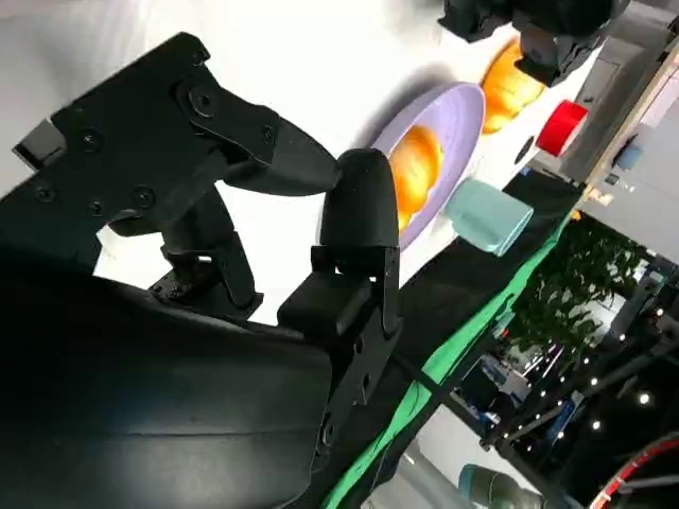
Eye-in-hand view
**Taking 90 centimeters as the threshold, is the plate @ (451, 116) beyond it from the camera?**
no

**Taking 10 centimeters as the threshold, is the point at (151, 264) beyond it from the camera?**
yes

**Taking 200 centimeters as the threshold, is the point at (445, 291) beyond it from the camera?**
no

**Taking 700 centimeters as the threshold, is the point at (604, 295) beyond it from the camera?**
no

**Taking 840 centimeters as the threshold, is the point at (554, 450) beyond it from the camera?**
no

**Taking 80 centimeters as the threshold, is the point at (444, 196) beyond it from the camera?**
no

